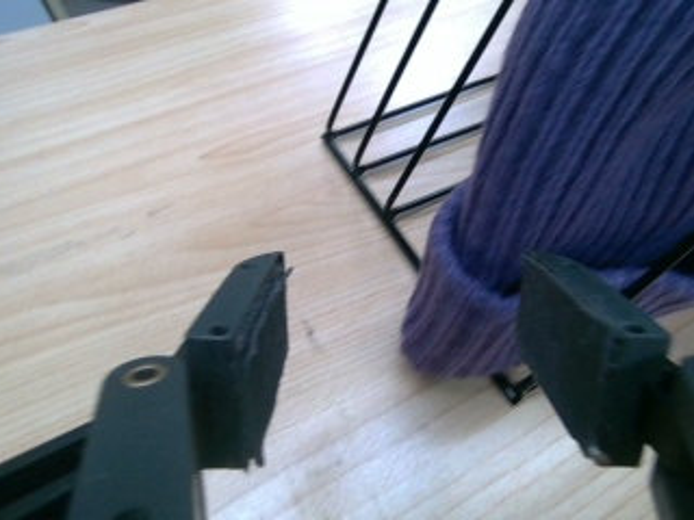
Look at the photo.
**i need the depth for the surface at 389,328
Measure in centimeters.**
18.7 cm.

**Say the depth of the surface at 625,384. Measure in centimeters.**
6.9 cm.

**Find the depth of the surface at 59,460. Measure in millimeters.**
63 mm.

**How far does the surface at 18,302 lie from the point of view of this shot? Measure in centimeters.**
19.9 cm.

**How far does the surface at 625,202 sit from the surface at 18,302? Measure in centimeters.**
22.6 cm.

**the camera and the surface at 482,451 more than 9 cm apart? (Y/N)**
Y.

